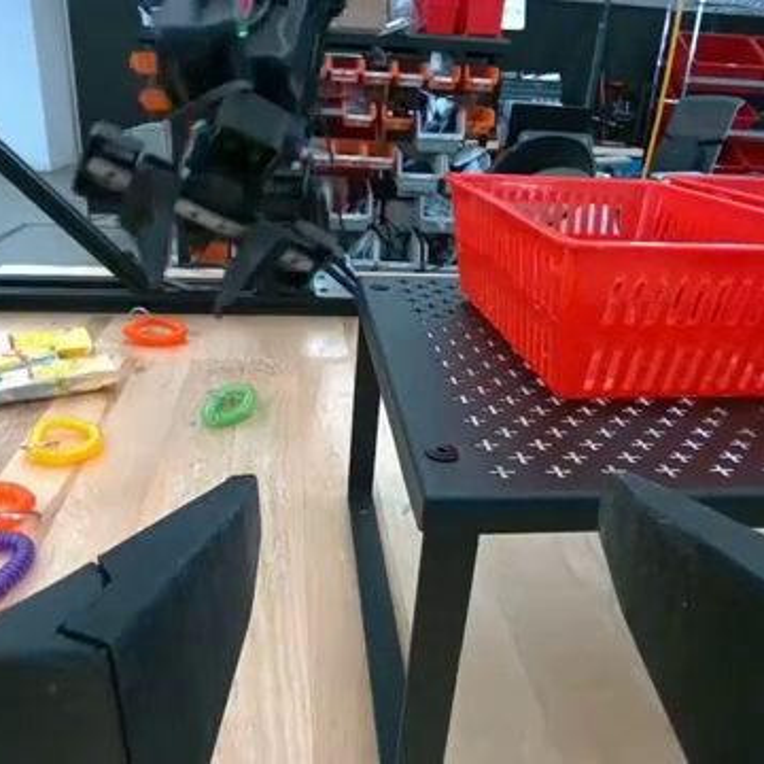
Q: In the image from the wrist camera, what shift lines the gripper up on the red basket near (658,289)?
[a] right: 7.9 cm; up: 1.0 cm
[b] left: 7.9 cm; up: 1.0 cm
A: [a] right: 7.9 cm; up: 1.0 cm
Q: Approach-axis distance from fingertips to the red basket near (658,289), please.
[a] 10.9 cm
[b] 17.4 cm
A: [a] 10.9 cm
